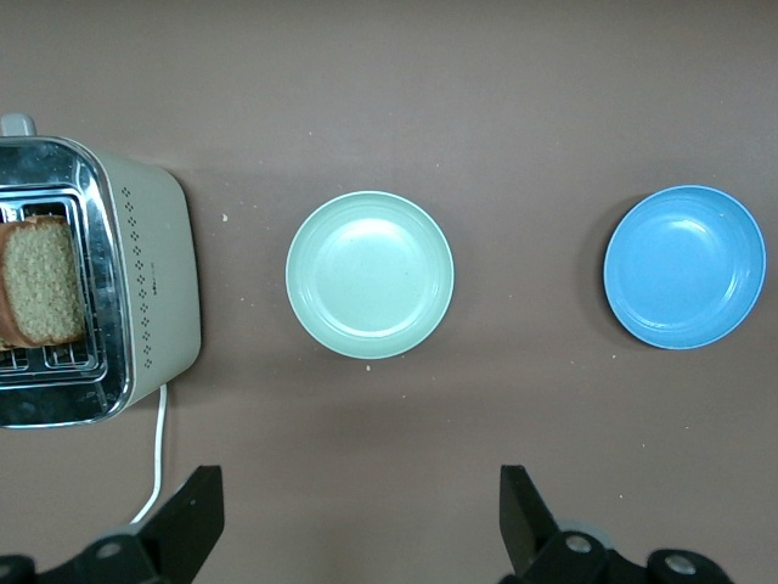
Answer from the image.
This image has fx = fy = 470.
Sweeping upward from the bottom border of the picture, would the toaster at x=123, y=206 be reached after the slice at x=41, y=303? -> Yes
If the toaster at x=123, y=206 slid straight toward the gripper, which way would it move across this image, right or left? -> Right
